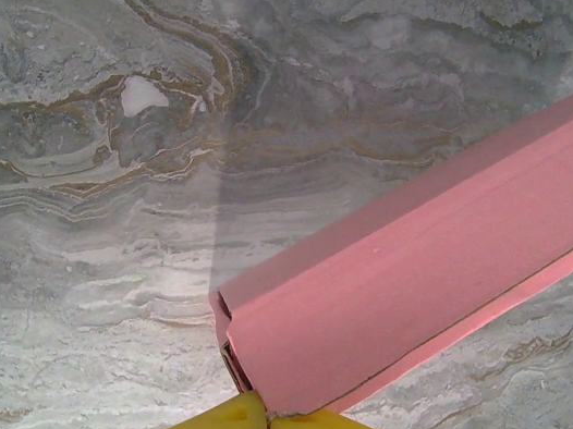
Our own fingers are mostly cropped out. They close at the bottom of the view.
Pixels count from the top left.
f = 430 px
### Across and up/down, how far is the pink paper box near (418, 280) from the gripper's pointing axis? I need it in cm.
right by 4 centimetres, up by 2 centimetres

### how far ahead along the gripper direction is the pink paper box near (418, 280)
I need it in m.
approximately 0.03 metres

